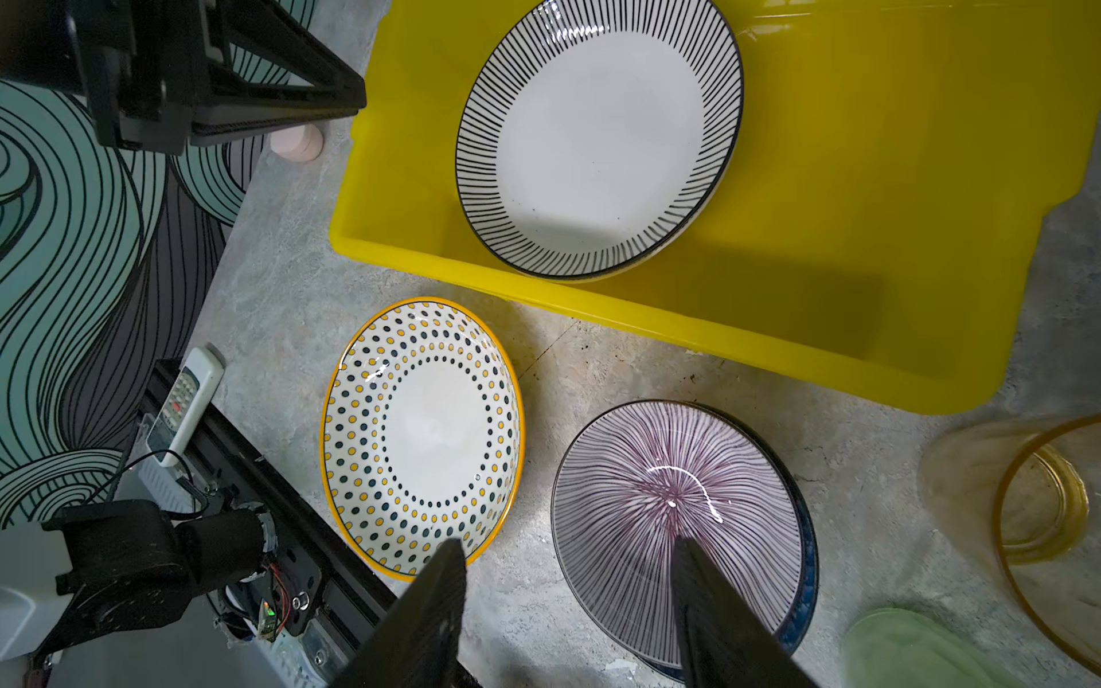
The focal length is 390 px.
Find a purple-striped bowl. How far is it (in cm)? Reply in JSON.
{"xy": [672, 511], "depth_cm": 22.1}
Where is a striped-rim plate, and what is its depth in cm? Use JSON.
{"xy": [597, 130], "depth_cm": 28.8}
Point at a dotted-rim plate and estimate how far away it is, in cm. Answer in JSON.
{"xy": [422, 440], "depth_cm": 33.6}
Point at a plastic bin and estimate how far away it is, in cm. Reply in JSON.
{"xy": [655, 331], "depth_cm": 18.1}
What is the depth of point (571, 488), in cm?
20.8
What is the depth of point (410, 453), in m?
0.34
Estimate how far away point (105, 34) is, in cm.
12.1
